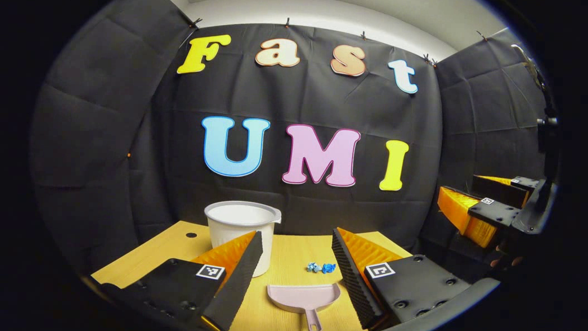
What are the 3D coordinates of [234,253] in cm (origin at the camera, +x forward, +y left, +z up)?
(10.0, 3.9, -6.6)

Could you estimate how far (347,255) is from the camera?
0.10 meters

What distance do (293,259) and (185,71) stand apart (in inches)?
42.03

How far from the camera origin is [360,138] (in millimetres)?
814

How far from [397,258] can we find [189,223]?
0.88 m

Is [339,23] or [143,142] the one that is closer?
[143,142]

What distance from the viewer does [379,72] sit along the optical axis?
2.649ft

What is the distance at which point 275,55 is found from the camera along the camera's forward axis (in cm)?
74.4

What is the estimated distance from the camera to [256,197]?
765 mm

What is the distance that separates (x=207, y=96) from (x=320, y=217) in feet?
2.74

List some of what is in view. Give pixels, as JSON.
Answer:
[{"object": "pink dustpan", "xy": [304, 298]}]

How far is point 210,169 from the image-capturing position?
0.72m

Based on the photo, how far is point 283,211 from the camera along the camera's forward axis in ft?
2.59

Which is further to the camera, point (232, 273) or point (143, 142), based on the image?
point (143, 142)

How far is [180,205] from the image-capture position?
694 millimetres

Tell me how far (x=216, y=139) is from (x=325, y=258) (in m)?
0.70

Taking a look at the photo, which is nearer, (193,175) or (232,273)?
(232,273)

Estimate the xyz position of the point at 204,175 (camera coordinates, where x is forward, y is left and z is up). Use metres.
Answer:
(0.714, 0.393, -0.056)
